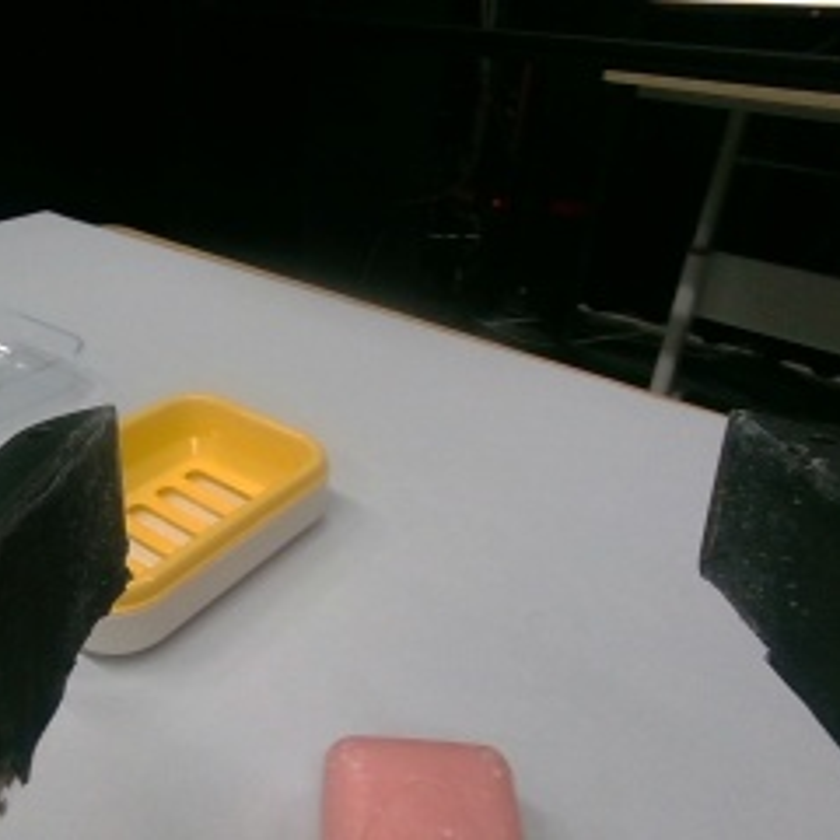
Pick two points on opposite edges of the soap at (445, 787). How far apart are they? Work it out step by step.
Real size ≈ 5.1 cm
Edges: (323, 787), (512, 787)
Size in the image = 512 − 323 = 189 px
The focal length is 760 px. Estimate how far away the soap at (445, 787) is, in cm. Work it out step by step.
Depth = focal length × real size / size in the image = 760 × 5.1 / 189 = 20.5 cm
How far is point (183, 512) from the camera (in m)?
0.327
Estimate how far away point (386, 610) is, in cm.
30.0
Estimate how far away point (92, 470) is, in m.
0.077
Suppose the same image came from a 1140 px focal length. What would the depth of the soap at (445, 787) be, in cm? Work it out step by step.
Depth = focal length × real size / size in the image = 1140 × 5.1 / 189 = 30.8 cm
